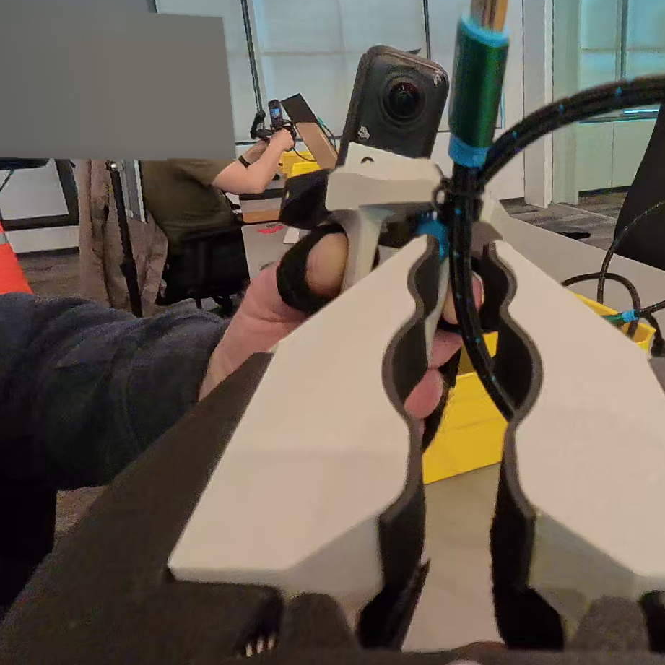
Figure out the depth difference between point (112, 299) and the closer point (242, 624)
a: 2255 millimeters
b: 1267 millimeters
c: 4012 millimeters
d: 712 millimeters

a

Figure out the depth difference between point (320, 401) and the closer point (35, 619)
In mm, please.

20 millimeters.

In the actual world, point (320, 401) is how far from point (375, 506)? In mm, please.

21 millimeters.

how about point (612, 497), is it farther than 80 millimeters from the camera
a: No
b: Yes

a

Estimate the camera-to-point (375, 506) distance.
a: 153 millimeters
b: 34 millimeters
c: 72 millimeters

c

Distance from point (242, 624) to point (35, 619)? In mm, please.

21 millimeters.

